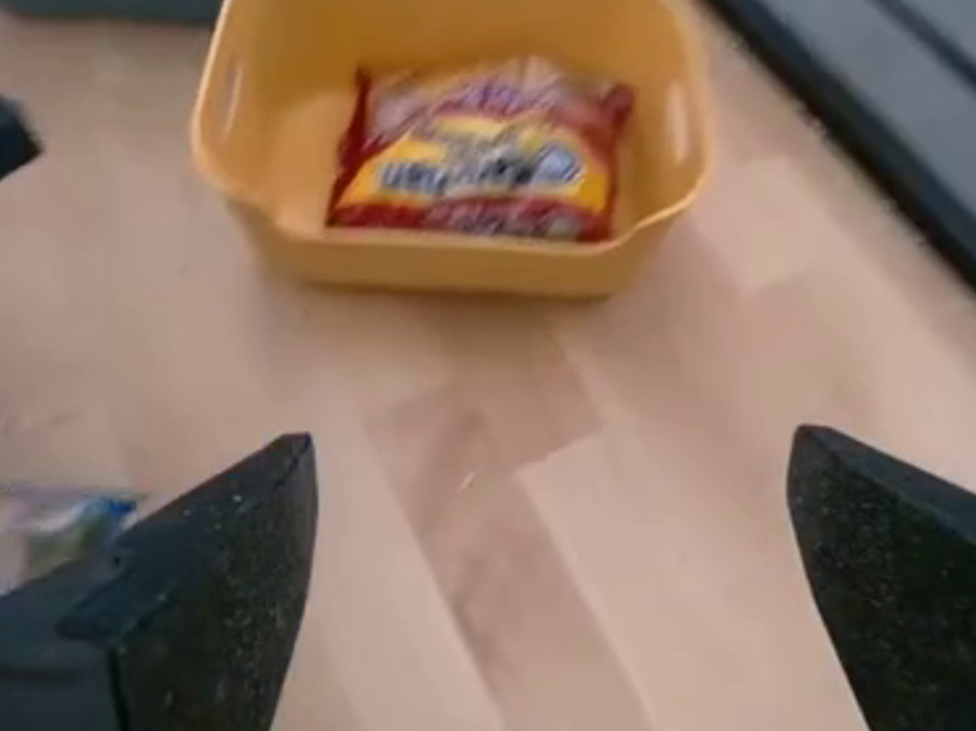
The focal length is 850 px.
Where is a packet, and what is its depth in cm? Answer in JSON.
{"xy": [482, 143], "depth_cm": 37.1}
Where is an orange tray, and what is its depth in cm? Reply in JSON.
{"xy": [330, 17], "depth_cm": 41.2}
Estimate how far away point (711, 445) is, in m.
0.360
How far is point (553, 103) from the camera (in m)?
0.387
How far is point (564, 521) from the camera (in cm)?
34.0
